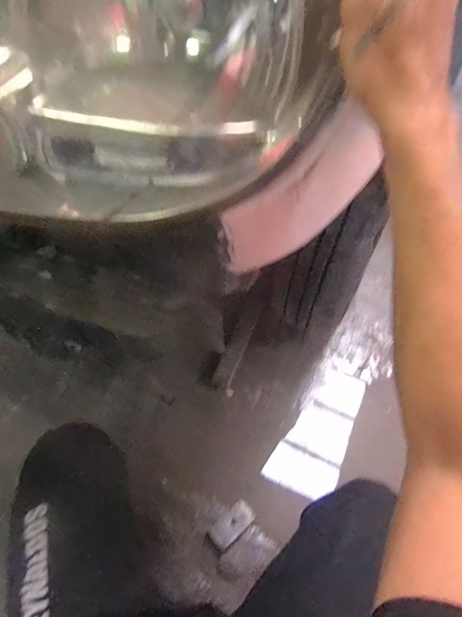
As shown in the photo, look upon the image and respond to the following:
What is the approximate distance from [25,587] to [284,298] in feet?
2.409

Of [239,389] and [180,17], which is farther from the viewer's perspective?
[239,389]

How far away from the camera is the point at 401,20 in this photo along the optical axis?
222 mm

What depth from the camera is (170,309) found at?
997 millimetres

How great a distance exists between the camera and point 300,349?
0.957 meters

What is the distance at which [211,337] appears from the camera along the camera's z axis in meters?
0.997

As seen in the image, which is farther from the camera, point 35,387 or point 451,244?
point 35,387

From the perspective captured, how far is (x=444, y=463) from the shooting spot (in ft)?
0.839

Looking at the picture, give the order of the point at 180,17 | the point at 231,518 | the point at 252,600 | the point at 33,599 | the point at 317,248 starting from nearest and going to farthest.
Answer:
the point at 180,17
the point at 33,599
the point at 252,600
the point at 231,518
the point at 317,248

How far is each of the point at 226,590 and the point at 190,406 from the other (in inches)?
15.09

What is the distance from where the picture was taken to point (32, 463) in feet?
2.218

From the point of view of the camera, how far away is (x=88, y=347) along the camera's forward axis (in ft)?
3.288

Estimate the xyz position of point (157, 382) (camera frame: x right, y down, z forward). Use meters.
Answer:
(-0.185, 0.187, 0.974)

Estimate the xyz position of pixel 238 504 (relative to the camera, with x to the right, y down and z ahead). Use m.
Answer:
(0.016, 0.421, 0.822)

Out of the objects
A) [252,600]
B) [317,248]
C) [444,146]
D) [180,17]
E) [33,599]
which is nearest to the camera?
[444,146]

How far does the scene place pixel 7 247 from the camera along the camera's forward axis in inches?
16.96

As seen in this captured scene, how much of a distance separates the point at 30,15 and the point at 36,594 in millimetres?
646

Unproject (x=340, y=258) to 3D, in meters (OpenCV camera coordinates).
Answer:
(0.261, -0.118, 0.928)

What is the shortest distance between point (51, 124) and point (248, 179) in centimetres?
15.8

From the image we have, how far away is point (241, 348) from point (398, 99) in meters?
0.780

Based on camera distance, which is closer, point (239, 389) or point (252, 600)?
point (252, 600)

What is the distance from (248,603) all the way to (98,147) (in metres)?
0.641

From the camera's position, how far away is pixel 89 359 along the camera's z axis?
998 mm
